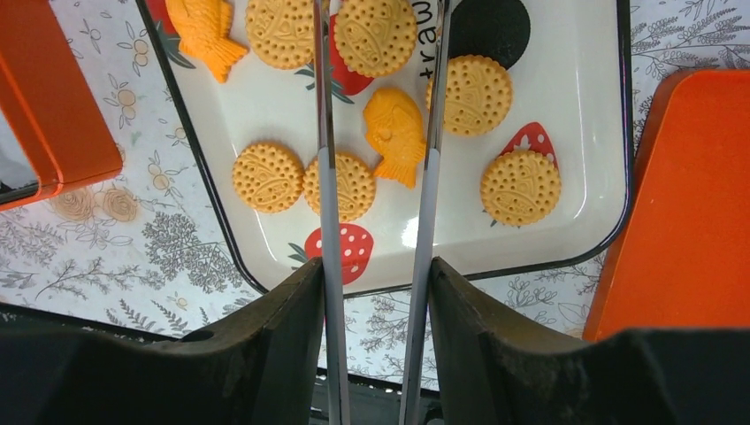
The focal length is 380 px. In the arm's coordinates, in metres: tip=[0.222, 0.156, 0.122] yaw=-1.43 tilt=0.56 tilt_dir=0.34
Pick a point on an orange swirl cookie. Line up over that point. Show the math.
Orange swirl cookie: pixel (266, 172)
Where the gripper would land: (399, 189)
Error right in the image ≈ -0.087 m
Error up in the image ≈ 0.012 m
Image right, in the arm's axes = (cos(yaw), sin(yaw)) = (cos(-1.43), sin(-1.43)) = (0.140, -0.990)
Image up, in the arm's axes = (-sin(yaw), cos(yaw)) = (0.990, 0.140)
Move = error right * image right + error up * image up = -0.087 * (0.140, -0.990) + 0.012 * (0.990, 0.140) = (0.000, 0.088) m
New position = tip + move = (0.222, 0.156) + (0.000, 0.088) = (0.222, 0.244) m
Distance to move = sqrt(0.000^2 + 0.088^2) = 0.088 m
Lined up already (within 0.02 m)? 0.088 >= 0.02, so no
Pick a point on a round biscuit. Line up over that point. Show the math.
Round biscuit: pixel (376, 22)
Where the gripper would land: (399, 189)
Error right in the image ≈ -0.014 m
Error up in the image ≈ 0.101 m
Image right, in the arm's axes = (cos(yaw), sin(yaw)) = (cos(-1.43), sin(-1.43)) = (0.140, -0.990)
Image up, in the arm's axes = (-sin(yaw), cos(yaw)) = (0.990, 0.140)
Move = error right * image right + error up * image up = -0.014 * (0.140, -0.990) + 0.101 * (0.990, 0.140) = (0.098, 0.028) m
New position = tip + move = (0.222, 0.156) + (0.098, 0.028) = (0.320, 0.184) m
Distance to move = sqrt(0.098^2 + 0.028^2) = 0.102 m
Lined up already (within 0.02 m)? 0.102 >= 0.02, so no
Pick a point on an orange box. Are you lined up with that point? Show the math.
Orange box: pixel (64, 136)
Where the gripper would land: (399, 189)
Error right in the image ≈ -0.208 m
Error up in the image ≈ 0.038 m
Image right, in the arm's axes = (cos(yaw), sin(yaw)) = (cos(-1.43), sin(-1.43)) = (0.140, -0.990)
Image up, in the arm's axes = (-sin(yaw), cos(yaw)) = (0.990, 0.140)
Move = error right * image right + error up * image up = -0.208 * (0.140, -0.990) + 0.038 * (0.990, 0.140) = (0.009, 0.211) m
New position = tip + move = (0.222, 0.156) + (0.009, 0.211) = (0.231, 0.367) m
Distance to move = sqrt(0.009^2 + 0.211^2) = 0.211 m
Lined up (within 0.02 m)? 0.211 >= 0.02, so no
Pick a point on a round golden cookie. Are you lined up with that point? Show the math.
Round golden cookie: pixel (522, 176)
Where the gripper would land: (399, 189)
Error right in the image ≈ 0.077 m
Error up in the image ≈ 0.013 m
Image right, in the arm's axes = (cos(yaw), sin(yaw)) = (cos(-1.43), sin(-1.43)) = (0.140, -0.990)
Image up, in the arm's axes = (-sin(yaw), cos(yaw)) = (0.990, 0.140)
Move = error right * image right + error up * image up = 0.077 * (0.140, -0.990) + 0.013 * (0.990, 0.140) = (0.024, -0.074) m
New position = tip + move = (0.222, 0.156) + (0.024, -0.074) = (0.246, 0.082) m
Distance to move = sqrt(0.024^2 + (-0.074)^2) = 0.078 m
Lined up (within 0.02 m)? 0.078 >= 0.02, so no
